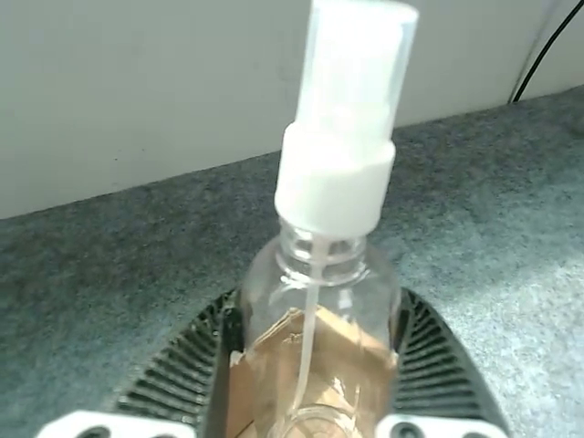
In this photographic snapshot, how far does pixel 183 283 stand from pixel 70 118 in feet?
0.376

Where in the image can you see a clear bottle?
[319,302]

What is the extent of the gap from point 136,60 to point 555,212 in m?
0.254

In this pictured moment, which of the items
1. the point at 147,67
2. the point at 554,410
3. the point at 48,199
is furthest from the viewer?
the point at 48,199

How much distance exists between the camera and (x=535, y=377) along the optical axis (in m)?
0.176

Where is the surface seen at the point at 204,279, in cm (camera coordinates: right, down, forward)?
(-5.1, 3.2, 21.7)

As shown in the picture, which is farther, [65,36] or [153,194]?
[153,194]

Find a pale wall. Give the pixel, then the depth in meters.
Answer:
(138, 91), 0.235 meters

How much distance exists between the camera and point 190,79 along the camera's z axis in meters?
0.241

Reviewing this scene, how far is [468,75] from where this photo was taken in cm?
31.1

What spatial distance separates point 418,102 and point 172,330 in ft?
0.771

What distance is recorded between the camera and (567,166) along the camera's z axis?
10.76 inches

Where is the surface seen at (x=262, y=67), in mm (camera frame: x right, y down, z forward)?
(-24, -93, 251)

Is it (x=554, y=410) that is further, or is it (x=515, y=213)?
(x=515, y=213)

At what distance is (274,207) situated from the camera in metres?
0.254

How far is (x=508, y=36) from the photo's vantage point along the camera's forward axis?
0.983ft

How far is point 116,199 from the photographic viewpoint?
26.2 cm

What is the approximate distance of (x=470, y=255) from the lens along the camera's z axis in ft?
0.731

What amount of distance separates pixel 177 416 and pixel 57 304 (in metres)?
0.167
